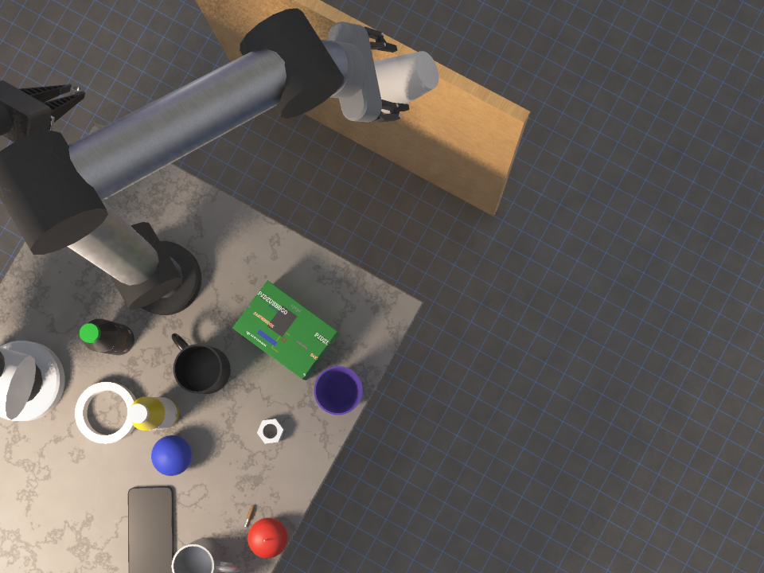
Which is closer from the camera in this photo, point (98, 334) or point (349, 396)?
point (98, 334)

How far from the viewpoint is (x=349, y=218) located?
2.616m

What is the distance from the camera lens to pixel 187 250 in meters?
1.928

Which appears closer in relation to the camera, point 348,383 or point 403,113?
point 348,383

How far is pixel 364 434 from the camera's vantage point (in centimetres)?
256.1

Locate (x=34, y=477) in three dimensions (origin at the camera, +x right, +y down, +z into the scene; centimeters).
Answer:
(-58.7, 32.2, 191.5)

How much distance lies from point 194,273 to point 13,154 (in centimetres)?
70.3

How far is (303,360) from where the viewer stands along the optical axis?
1.856 metres

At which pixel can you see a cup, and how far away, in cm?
[337, 390], 190.5 cm

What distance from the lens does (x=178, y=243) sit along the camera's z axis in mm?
1948

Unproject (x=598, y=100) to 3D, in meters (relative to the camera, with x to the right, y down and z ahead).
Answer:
(0.502, -0.430, 2.622)

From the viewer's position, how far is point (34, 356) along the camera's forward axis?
1.902 m

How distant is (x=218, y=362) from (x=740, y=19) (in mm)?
1514

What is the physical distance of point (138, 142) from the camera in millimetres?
1286

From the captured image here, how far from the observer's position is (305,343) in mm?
1859

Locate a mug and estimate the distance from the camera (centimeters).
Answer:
(201, 559), 188.4 centimeters

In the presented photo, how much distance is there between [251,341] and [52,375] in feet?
1.128

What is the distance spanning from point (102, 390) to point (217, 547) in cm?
32.7

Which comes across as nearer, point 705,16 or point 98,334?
point 98,334
